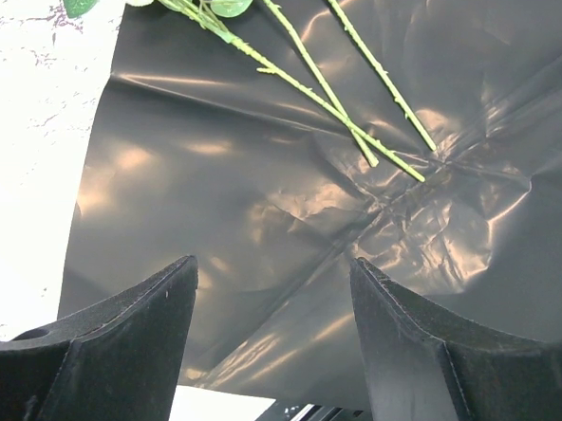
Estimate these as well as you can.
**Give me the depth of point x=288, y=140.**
Maybe 344 millimeters.

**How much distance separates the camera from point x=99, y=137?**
Roughly 322 millimeters from the viewpoint.

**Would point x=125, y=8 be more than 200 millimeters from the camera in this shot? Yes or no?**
yes

